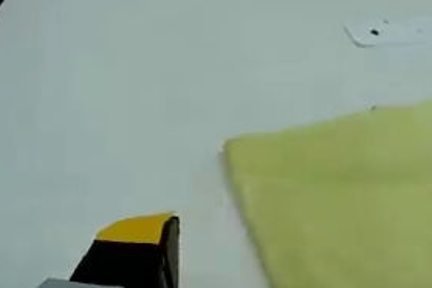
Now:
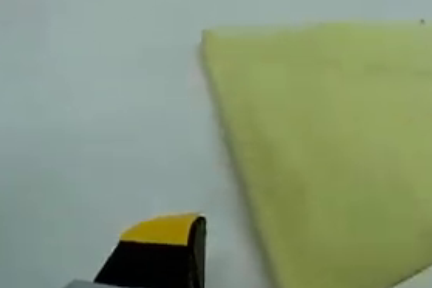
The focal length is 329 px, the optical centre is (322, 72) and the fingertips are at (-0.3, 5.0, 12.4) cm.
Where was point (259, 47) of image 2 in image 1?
[293, 157]
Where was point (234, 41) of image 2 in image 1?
[264, 148]
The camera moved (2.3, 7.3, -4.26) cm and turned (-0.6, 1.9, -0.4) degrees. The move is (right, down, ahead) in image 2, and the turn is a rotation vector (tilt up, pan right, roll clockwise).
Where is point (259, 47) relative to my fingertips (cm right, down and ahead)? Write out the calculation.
Match in image 1: (293, 157)
Lens distortion: small
Corrected for the turn = (293, 157) rotated by (0.6, -1.9, 0.4) degrees = (281, 153)
Disparity in y = 153 - 47 = 106 px
Pixels from centre = 153 - 72 = 81 px
Depth = (focal length · move down - pixels from centre · move ahead) / disparity = (329 · 7.3 - 81 · (-4.26)) / 106 = (2401.7 - (-345.06)) / 106 = 2746.76 / 106 = 25.9 cm
Right of the camera = (x - centre x) · depth / focal length = (259 - 322) · 25.9 / 329 = -5.0 cm
Down from the camera = (y - centre y) · depth / focal length = (47 - 72) · 25.9 / 329 = -2.0 cm
Offset = (right, down, depth) - fingertips = (-5.0, -2.0, 25.9) - (-0.3, 5.0, 12.4) = (-4.7, -7.0, 13.5) cm
Between the fingers? no
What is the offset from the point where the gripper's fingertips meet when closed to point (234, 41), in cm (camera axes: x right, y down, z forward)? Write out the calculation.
Match in image 1: (264, 148)
Lens distortion: small
Corrected for the turn = (264, 148) rotated by (0.6, -1.9, 0.4) degrees = (252, 144)
Disparity in y = 144 - 41 = 103 px
Pixels from centre = 144 - 72 = 72 px
Depth = (focal length · move down - pixels from centre · move ahead) / disparity = (329 · 7.3 - 72 · (-4.26)) / 103 = (2401.7 - (-306.72)) / 103 = 2708.42 / 103 = 26.3 cm
Right of the camera ≈ -7.2 cm
Down from the camera ≈ -2.6 cm
Offset = (right, down, depth) - fingertips = (-7.2, -2.6, 26.3) - (-0.3, 5.0, 12.4) = (-6.9, -7.6, 13.9) cm
Between the fingers? no
